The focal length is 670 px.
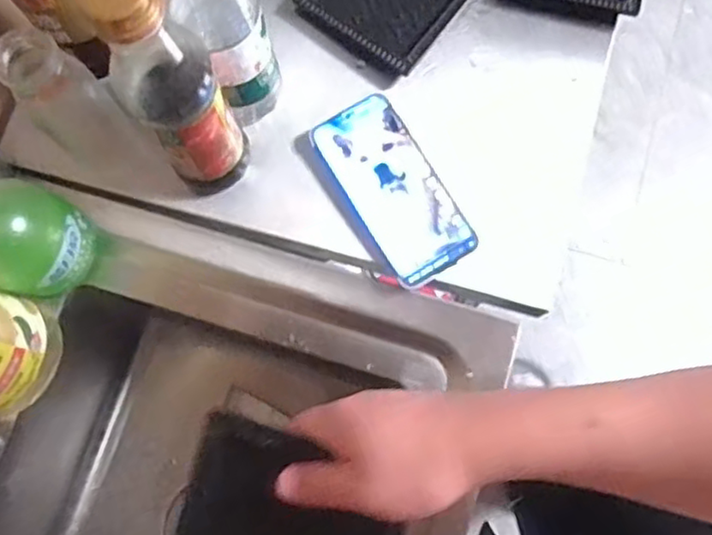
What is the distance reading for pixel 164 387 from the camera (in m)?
0.852

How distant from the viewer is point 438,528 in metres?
0.561

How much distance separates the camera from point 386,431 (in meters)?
0.367

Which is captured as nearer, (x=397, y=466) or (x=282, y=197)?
(x=397, y=466)

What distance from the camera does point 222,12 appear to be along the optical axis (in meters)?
0.503

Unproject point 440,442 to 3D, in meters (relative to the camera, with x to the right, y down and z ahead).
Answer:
(0.045, 0.094, 0.360)

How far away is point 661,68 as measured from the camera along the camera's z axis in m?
1.653

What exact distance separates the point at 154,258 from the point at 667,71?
4.847 ft

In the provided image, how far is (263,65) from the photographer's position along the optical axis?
21.80 inches

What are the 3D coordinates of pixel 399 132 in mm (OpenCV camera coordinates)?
(39, -120, 601)

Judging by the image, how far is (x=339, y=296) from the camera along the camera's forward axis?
1.966 feet

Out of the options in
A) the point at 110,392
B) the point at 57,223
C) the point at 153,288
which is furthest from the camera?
the point at 110,392

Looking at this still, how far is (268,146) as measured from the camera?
62.7cm

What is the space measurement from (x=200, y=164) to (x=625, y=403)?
14.26 inches

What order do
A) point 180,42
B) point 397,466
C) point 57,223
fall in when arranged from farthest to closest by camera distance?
point 57,223 → point 180,42 → point 397,466

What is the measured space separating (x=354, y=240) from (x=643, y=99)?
4.293 feet

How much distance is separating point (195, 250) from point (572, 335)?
1.089 metres

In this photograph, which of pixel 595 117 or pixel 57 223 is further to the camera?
pixel 595 117

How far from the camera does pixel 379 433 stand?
0.370 m

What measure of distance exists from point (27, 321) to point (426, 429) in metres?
0.375

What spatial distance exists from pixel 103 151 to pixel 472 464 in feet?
1.428

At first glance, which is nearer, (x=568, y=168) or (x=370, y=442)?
(x=370, y=442)

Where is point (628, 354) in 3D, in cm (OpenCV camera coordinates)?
(61.0, 19.5, 150.6)
